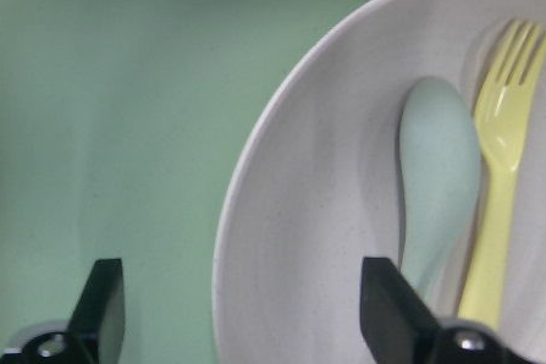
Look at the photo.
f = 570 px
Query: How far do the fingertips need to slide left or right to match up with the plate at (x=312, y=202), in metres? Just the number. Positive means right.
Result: 0.029
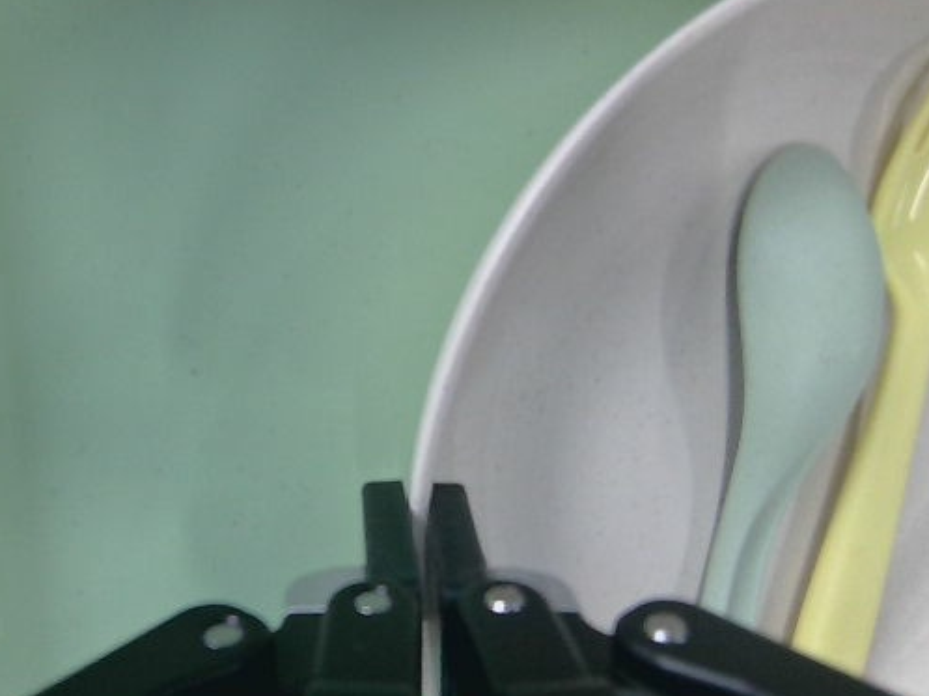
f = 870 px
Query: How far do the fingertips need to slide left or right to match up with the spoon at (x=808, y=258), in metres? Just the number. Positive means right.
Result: 0.083
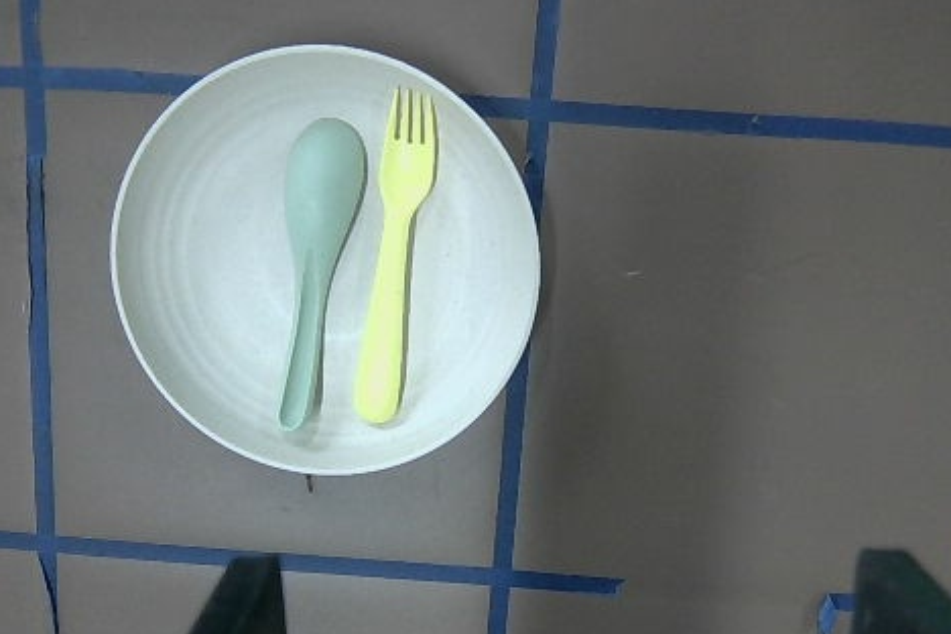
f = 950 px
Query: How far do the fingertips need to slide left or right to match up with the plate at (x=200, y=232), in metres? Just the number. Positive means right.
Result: -0.159
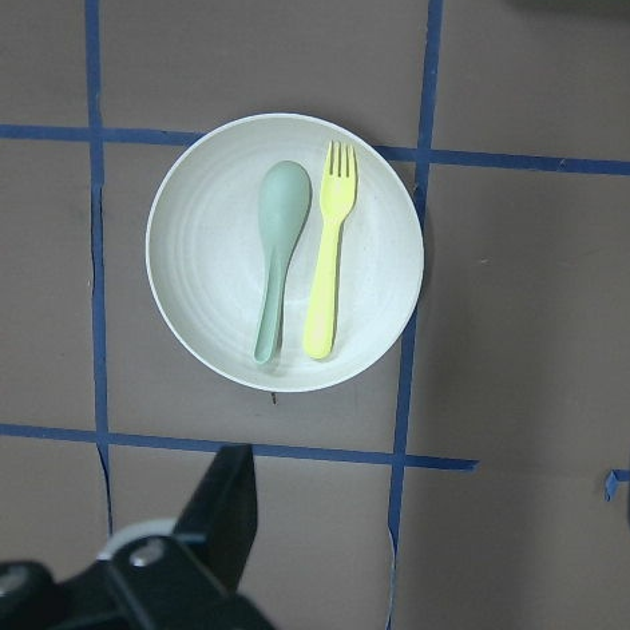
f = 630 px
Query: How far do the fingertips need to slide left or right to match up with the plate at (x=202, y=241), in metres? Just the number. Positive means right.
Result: -0.160
